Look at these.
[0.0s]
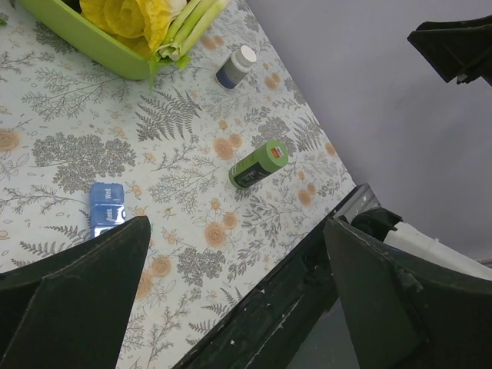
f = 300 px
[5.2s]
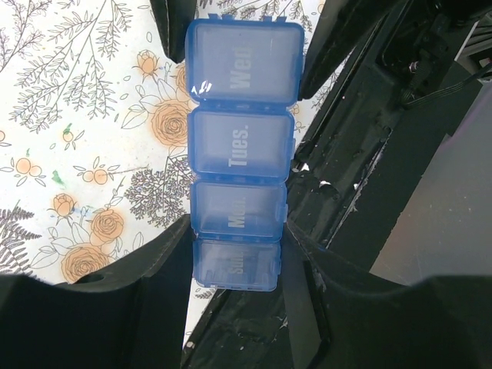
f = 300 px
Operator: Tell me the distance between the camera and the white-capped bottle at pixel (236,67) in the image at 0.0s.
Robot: around 23.2 inches
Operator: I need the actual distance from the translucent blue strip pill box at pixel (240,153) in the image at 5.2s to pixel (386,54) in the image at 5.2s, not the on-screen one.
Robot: around 9.7 inches
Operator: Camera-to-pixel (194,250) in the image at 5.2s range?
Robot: around 5.4 inches
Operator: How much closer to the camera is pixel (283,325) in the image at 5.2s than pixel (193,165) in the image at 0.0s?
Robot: 8.6 inches
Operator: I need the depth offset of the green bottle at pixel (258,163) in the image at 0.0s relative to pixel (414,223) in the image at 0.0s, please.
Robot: around -12.2 inches
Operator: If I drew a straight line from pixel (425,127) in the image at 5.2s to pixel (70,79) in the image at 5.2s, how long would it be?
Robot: around 13.2 inches
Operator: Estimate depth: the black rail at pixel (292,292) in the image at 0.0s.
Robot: around 21.6 inches
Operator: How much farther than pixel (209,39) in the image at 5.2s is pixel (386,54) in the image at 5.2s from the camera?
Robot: around 7.3 inches
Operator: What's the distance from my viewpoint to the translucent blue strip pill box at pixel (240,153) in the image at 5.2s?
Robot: around 4.6 inches
